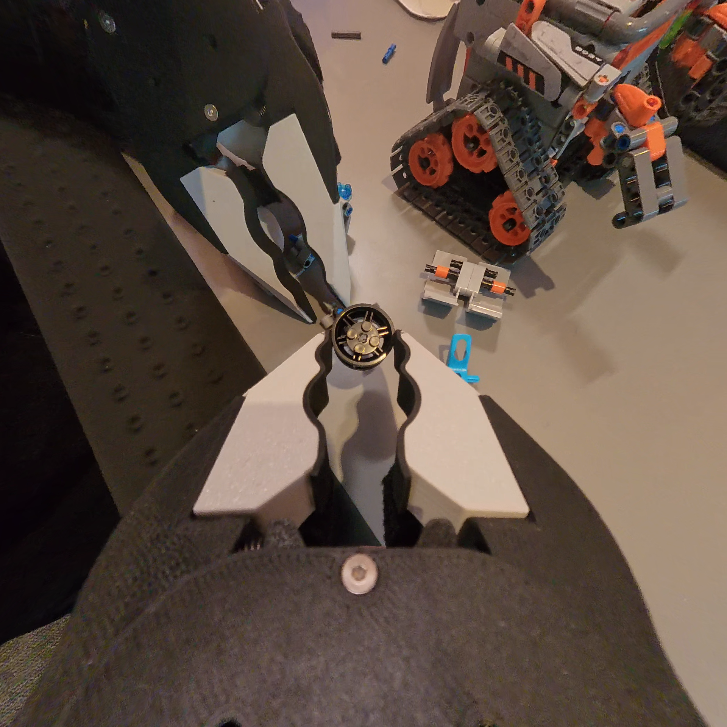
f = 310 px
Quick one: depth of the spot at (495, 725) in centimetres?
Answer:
3.6 cm
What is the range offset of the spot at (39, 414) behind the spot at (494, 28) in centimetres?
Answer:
4.7 cm
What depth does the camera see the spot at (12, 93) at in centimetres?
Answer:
25.5 cm
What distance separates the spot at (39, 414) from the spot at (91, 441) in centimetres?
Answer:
8.7 cm
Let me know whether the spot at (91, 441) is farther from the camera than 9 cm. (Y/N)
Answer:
Y
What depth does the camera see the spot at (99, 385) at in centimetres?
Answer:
17.6 cm
